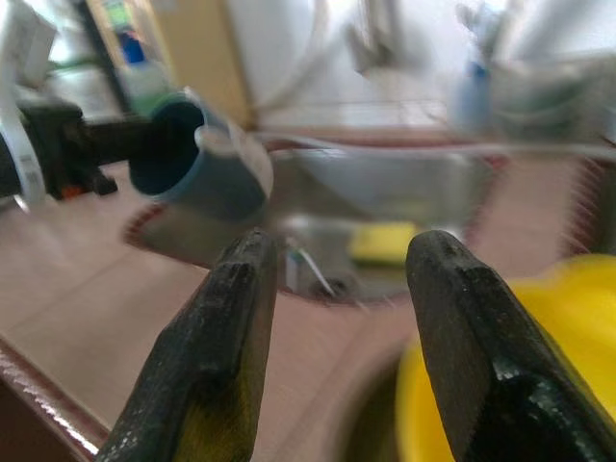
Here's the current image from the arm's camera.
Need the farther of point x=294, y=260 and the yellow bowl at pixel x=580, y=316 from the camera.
Point x=294, y=260
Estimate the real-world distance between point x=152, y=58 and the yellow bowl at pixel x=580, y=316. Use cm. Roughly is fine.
58 cm
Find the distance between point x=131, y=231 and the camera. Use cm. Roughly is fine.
49 cm
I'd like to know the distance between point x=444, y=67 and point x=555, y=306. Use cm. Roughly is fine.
48 cm
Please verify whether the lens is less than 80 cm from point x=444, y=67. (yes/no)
Yes
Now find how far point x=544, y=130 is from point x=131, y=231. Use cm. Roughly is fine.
50 cm
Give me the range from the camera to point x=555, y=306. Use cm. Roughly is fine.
15 cm
